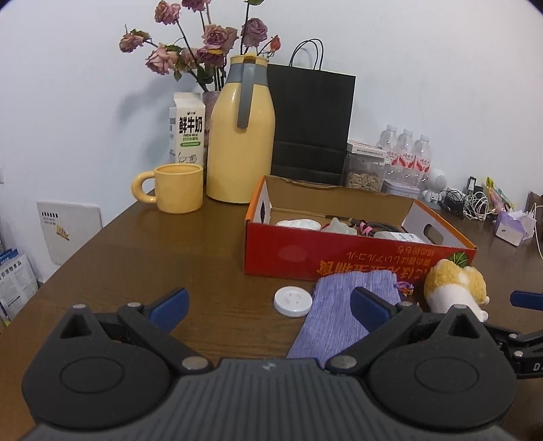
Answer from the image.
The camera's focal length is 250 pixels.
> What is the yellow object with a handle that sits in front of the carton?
It is a yellow mug.
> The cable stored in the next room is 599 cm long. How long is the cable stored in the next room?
599 cm
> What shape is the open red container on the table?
A rectangular box
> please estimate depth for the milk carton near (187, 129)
Around 54.1cm.
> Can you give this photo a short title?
Robot gripper over a cluttered table
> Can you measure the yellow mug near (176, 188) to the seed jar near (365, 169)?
Around 46.4cm.
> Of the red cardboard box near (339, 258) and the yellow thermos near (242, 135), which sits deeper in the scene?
The yellow thermos.
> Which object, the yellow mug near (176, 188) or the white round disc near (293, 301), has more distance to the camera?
The yellow mug.
